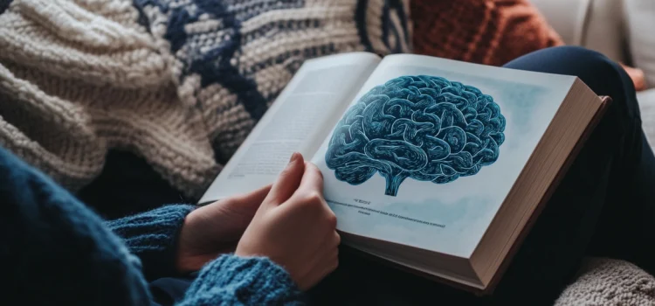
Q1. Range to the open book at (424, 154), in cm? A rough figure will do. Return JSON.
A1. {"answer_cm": 104}

